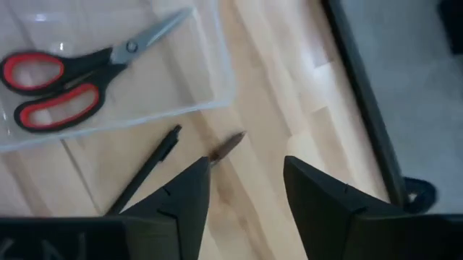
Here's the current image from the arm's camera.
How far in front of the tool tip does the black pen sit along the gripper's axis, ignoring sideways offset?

13.5 cm in the pointing direction.

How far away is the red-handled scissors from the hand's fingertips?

That's about 19.7 cm.

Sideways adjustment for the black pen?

Approximately 7.6 cm to the left.

